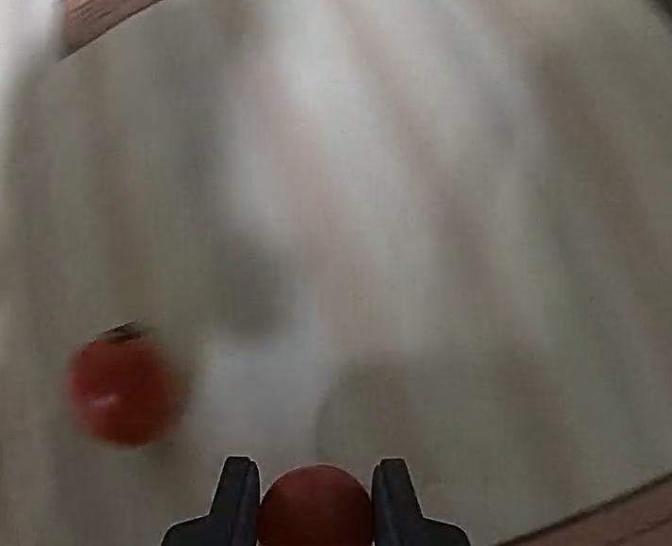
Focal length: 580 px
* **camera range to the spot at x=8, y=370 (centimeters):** 19
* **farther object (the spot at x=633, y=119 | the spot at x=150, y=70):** spot at x=150, y=70
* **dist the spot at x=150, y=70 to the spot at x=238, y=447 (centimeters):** 14
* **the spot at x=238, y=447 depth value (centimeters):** 16
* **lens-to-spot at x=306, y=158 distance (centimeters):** 18
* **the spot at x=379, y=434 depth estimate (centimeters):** 15
